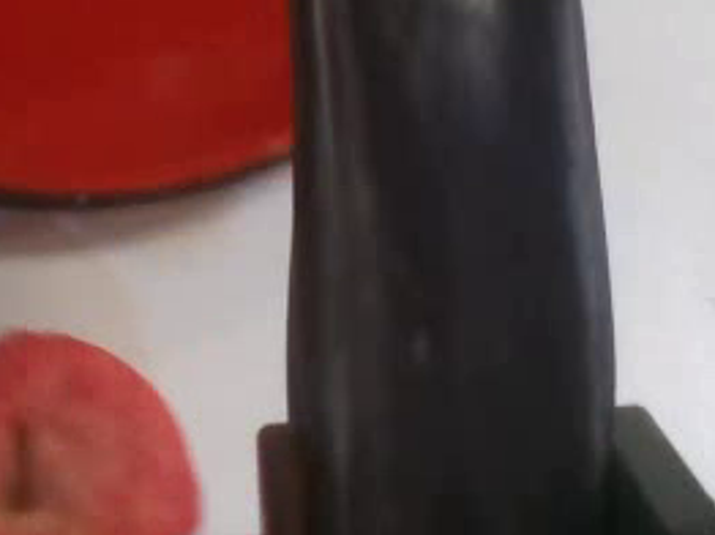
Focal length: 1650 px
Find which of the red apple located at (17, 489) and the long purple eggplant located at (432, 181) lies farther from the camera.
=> The red apple
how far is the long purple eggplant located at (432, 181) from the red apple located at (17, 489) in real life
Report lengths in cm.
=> Approx. 17.5 cm
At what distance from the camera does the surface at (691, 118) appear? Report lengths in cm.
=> Approx. 43.6 cm
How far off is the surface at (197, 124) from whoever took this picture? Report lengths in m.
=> Approx. 0.384 m
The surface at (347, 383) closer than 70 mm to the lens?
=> No
